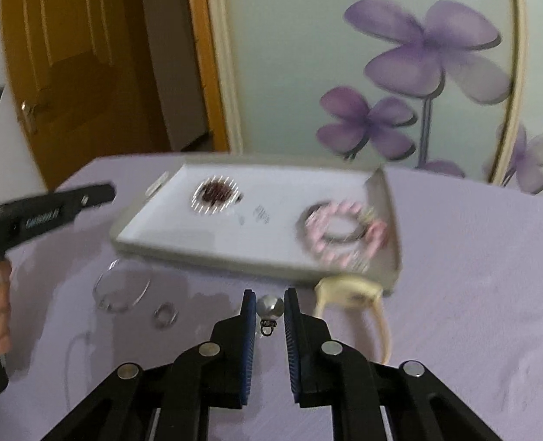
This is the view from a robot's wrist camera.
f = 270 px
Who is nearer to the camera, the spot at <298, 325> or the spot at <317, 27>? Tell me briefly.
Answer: It's the spot at <298, 325>.
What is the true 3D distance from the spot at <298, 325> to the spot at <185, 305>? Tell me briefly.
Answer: Around 6.1in.
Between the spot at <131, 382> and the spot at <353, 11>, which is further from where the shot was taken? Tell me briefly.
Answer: The spot at <353, 11> sits farther back.
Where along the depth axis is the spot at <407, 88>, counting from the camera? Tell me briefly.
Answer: That's 22.1in.
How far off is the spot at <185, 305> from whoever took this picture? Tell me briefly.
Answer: Somewhere near 8.5in.
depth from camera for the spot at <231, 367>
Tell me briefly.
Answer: I'd say 2.8in.
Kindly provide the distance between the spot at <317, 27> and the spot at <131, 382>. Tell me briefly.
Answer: roughly 28.5in
